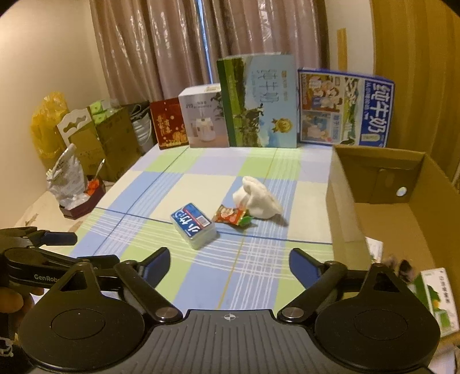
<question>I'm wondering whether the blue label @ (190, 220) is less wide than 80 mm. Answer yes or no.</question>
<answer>yes</answer>
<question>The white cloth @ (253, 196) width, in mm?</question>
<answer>~83 mm</answer>
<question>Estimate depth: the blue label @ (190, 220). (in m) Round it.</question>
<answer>~0.37 m</answer>
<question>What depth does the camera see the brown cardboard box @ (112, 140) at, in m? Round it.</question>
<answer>~1.09 m</answer>
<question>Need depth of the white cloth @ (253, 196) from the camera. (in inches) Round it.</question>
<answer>~15 in</answer>
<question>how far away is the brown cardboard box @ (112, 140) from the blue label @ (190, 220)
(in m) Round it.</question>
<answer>~1.01 m</answer>
